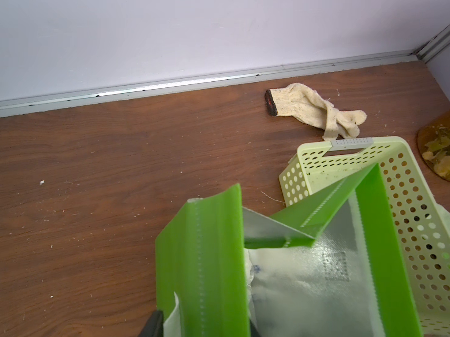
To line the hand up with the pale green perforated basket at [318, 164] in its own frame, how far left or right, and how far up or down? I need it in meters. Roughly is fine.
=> Right: 0.23 m; down: 0.04 m
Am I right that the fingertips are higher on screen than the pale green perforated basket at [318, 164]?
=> No
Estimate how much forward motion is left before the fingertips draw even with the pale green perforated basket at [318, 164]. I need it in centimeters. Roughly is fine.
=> 31 cm
